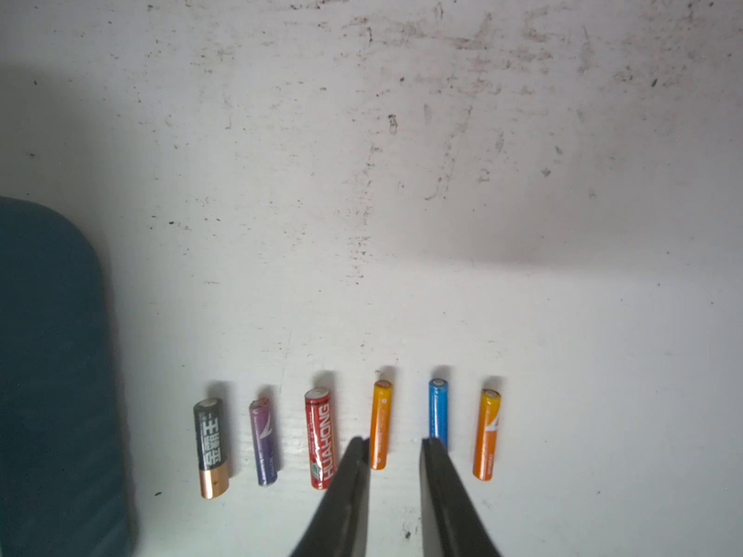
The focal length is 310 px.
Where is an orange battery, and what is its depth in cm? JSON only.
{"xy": [490, 401], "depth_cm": 15.9}
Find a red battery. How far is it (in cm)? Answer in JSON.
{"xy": [322, 469], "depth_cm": 16.3}
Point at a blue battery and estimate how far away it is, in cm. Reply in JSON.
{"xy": [437, 385], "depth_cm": 15.9}
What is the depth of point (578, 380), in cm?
16.2
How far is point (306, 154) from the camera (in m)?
0.16
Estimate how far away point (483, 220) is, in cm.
15.8
